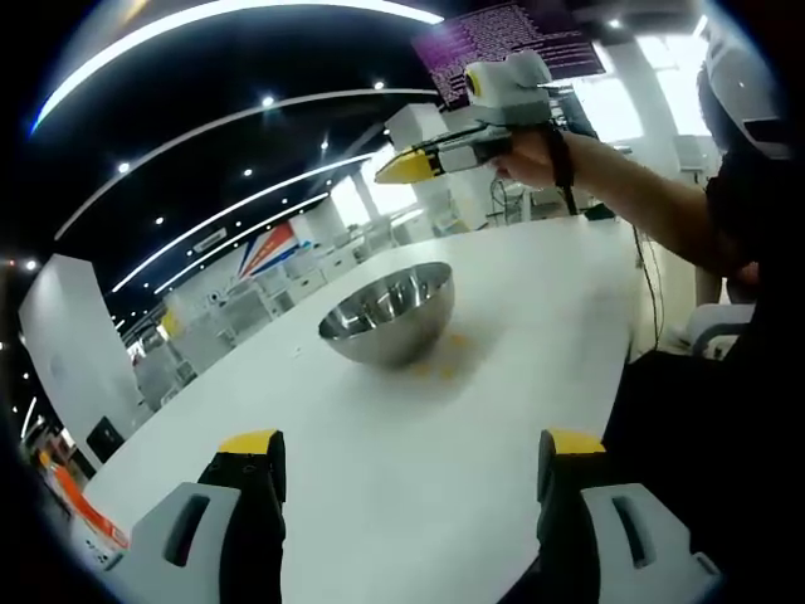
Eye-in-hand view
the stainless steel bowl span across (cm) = 15.6
